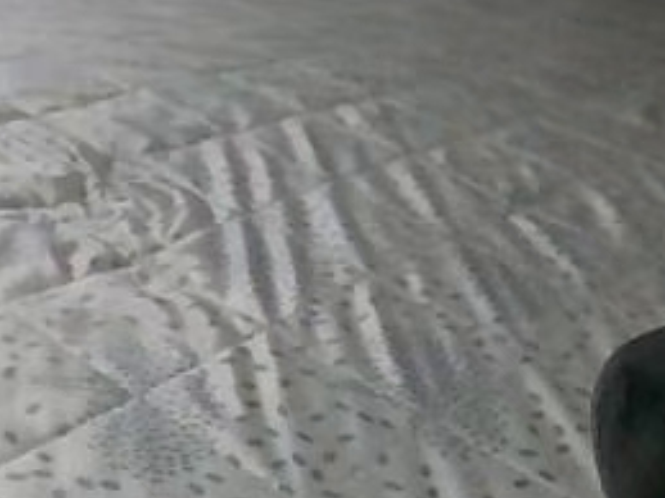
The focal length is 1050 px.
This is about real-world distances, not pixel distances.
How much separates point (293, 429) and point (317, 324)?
100 mm

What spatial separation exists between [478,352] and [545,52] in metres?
0.653

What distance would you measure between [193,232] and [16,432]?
226mm

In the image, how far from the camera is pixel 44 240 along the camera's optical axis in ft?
1.950

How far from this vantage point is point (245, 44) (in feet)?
3.213

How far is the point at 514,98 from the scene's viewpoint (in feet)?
3.262

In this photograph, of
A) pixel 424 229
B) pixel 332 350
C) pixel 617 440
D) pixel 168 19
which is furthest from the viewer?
pixel 168 19

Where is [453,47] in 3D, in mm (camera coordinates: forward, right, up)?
(1102, 119, 202)

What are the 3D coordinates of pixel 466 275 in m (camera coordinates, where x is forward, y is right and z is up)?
(0.658, 0.081, -0.018)

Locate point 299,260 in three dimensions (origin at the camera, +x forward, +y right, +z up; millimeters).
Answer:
(632, -21, -8)

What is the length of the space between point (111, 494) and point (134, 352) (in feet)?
0.349

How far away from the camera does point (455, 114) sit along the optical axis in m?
0.926

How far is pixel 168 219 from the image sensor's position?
647 millimetres

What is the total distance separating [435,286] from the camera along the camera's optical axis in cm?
64.0

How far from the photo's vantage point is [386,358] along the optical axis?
55.3cm

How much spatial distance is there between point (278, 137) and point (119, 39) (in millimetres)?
219

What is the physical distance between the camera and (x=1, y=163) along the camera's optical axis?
2.205ft

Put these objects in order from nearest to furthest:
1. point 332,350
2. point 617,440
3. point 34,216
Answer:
point 617,440
point 332,350
point 34,216

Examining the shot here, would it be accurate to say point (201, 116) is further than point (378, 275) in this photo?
Yes

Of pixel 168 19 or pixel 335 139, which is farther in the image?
pixel 168 19

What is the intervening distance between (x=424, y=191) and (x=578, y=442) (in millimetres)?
285

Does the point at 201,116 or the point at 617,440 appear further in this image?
the point at 201,116

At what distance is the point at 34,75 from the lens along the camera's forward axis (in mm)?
817
